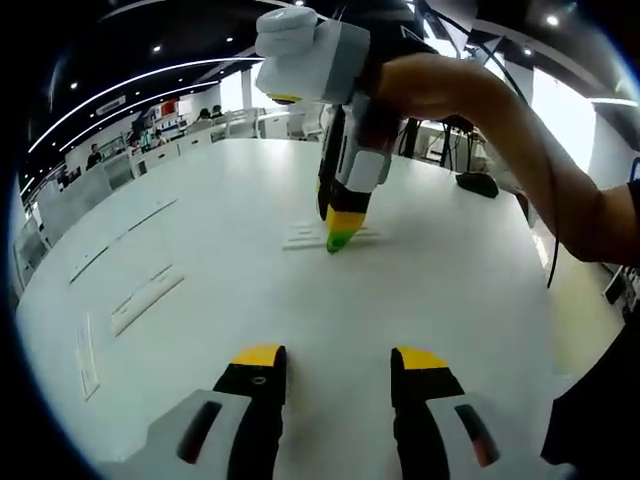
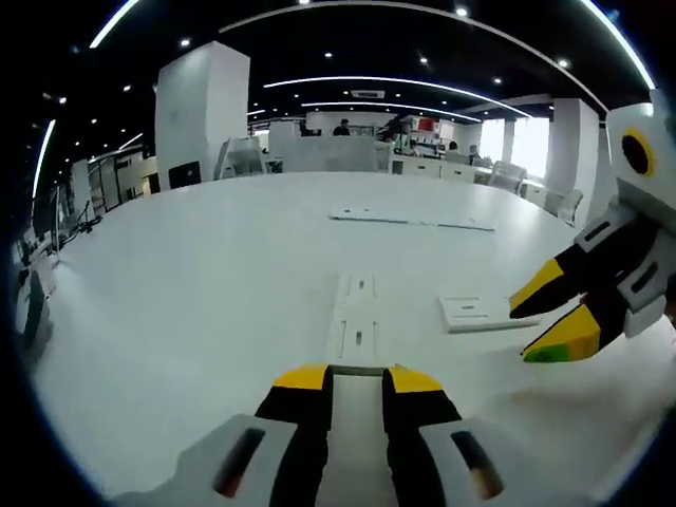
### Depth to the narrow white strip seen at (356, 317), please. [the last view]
about 16.2 cm

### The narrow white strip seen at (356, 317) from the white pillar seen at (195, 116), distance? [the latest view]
about 277.5 cm

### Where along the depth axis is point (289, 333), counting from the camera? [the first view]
about 13.1 cm

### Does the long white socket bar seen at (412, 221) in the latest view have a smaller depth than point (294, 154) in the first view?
yes

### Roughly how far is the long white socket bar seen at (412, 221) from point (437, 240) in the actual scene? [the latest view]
about 7.2 cm

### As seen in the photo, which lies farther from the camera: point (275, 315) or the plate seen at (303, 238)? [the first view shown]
the plate seen at (303, 238)

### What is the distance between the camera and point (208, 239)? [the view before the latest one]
about 21.2 cm

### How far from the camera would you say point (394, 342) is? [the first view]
about 12.5 cm

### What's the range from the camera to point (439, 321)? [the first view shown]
about 13.5 cm

